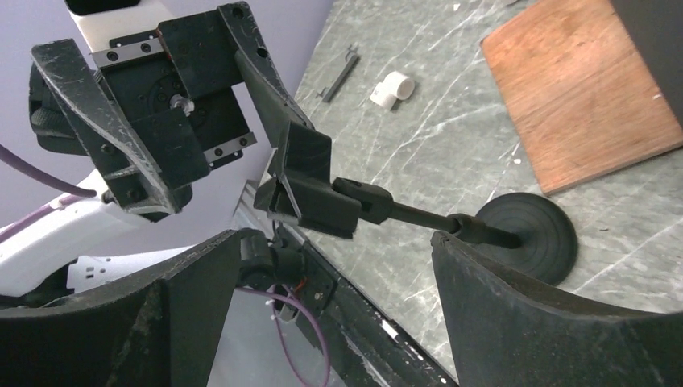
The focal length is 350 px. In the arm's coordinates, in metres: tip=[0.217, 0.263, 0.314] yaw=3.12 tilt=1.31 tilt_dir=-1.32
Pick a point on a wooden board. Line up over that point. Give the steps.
Wooden board: pixel (579, 89)
Going straight down, the gripper lands at: (334, 235)
Gap right in the picture ≈ 0.059 m
Gap up in the picture ≈ 0.184 m
Picture right, in the arm's axes = (cos(yaw), sin(yaw)) = (cos(3.12), sin(3.12)) = (-1.000, 0.022)
Picture up, in the arm's axes = (-sin(yaw), cos(yaw)) = (-0.022, -1.000)
Move = gap right × picture right + gap up × picture up = 0.059 × (-1.000, 0.022) + 0.184 × (-0.022, -1.000) = (-0.063, -0.183) m
Goal = tip + move = (0.217, 0.263) + (-0.063, -0.183) = (0.154, 0.080) m
Length of the move = √((-0.063)² + (-0.183)²) = 0.194 m
Lined up already (within 0.02 m)? 0.194 ≥ 0.02, so no
